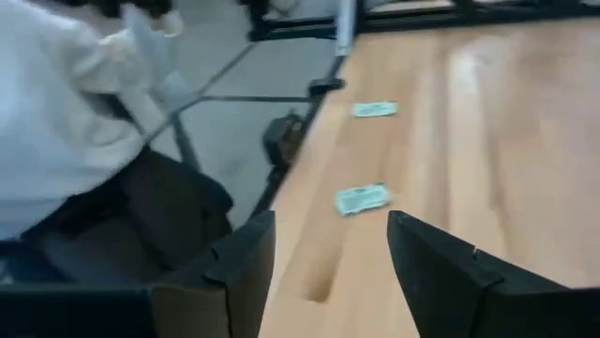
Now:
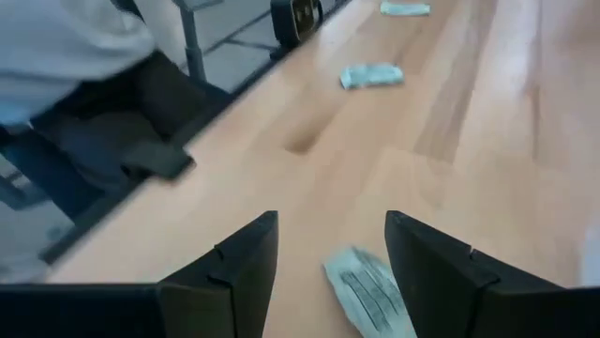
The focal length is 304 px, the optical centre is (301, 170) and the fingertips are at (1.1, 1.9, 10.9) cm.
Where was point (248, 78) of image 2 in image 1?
[254, 212]
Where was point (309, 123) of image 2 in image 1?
[322, 263]
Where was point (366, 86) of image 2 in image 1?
[360, 211]
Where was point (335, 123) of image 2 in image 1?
[343, 260]
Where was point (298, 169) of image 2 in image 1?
[324, 320]
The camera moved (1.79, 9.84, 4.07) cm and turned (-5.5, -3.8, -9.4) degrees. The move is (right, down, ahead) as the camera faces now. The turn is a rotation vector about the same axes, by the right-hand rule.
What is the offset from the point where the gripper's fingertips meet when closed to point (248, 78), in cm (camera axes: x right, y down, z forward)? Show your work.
Match in image 1: (254, 212)
Lens distortion: small
With the camera's turn undone = (254, 212) rotated by (5.5, 3.8, 9.4) degrees = (271, 176)
Disparity in y = 176 − 78 = 98 px
Pixels from centre = 176 − 170 = 6 px
Depth = (focal length × move down − pixels from centre × move ahead) ÷ disparity = (304 × 9.84 − 6 × 4.07) ÷ 98 = (2991.36 − 24.42) ÷ 98 = 2966.94 ÷ 98 = 30.3 cm
Right of the camera = (x − centre x) × depth ÷ focal length = (248 − 301) × 30.3 ÷ 304 = -5.3 cm
Down from the camera = (y − centre y) × depth ÷ focal length = (78 − 170) × 30.3 ÷ 304 = -9.2 cm
From the fingertips = (right, down, depth) − fingertips = (-5.3, -9.2, 30.3) − (1.1, 1.9, 10.9) = (-6.4, -11.1, 19.4) cm
Between the fingers? no
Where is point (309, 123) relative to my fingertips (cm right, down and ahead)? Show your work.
Match in image 1: (322, 263)
Lens distortion: small
With the camera's turn undone = (322, 263) rotated by (5.5, 3.8, 9.4) degrees = (329, 236)
Disparity in y = 236 − 123 = 113 px
Pixels from centre = 236 − 170 = 66 px
Depth = (focal length × move down − pixels from centre × move ahead) ÷ disparity = (304 × 9.84 − 66 × 4.07) ÷ 113 = (2991.36 − 268.62) ÷ 113 = 2722.74 ÷ 113 = 24.1 cm
Right of the camera = (x − centre x) × depth ÷ focal length = (309 − 301) × 24.1 ÷ 304 = 0.6 cm
Down from the camera = (y − centre y) × depth ÷ focal length = (123 − 170) × 24.1 ÷ 304 = -3.7 cm
From the fingertips = (right, down, depth) − fingertips = (0.6, -3.7, 24.1) − (1.1, 1.9, 10.9) = (-0.5, -5.6, 13.2) cm
Between the fingers? no
